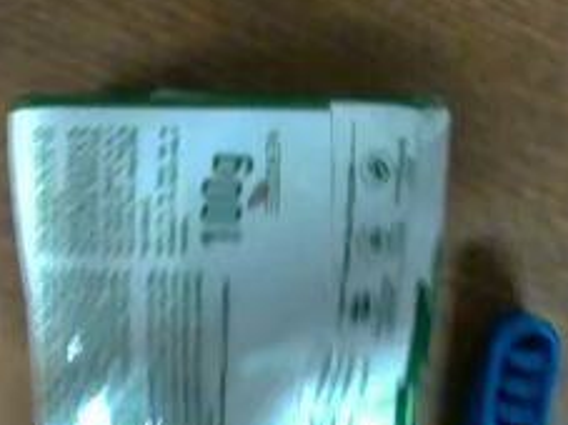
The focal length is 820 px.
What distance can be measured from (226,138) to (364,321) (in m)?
0.03

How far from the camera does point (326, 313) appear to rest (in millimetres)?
102

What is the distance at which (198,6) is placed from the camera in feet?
0.42

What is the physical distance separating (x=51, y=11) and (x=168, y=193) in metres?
0.05

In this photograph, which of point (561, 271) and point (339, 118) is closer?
point (339, 118)

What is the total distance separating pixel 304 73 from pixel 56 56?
0.04 m

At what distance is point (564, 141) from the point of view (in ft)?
0.44

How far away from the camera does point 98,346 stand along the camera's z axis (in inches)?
3.94

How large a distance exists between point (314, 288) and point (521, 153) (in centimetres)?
5.1

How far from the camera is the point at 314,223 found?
0.10 meters

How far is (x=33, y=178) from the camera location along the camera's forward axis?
9.9cm

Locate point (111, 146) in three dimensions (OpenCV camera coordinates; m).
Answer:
(-0.021, -0.008, 0.099)

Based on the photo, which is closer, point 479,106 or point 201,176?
point 201,176

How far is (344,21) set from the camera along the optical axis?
5.10 inches

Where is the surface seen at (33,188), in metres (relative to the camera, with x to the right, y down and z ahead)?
(-0.031, -0.003, 0.099)

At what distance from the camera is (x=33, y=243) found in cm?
10.0

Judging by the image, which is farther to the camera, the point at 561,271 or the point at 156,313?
the point at 561,271

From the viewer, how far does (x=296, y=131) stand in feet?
0.32

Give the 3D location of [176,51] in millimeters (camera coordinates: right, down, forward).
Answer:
(-17, -26, 128)

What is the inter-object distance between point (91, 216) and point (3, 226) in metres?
0.04

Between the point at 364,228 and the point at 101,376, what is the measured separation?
1.46 inches
